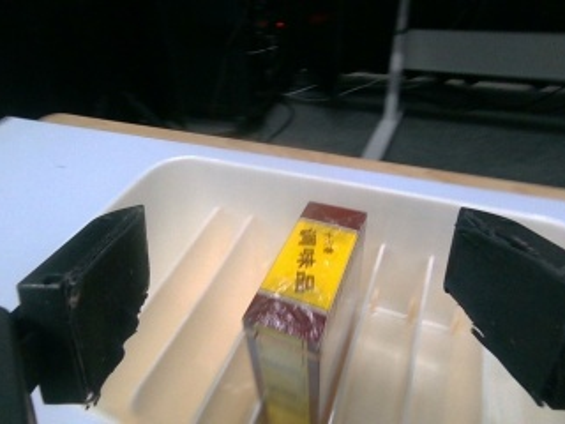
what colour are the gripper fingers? The gripper fingers are black.
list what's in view Small printed box, plastic tray, gripper fingers, table, cables
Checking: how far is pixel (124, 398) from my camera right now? That's 6.8 inches.
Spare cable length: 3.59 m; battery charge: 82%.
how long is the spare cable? The spare cable is 3.59 m long.
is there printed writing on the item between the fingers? Yes, there is printed writing on it.
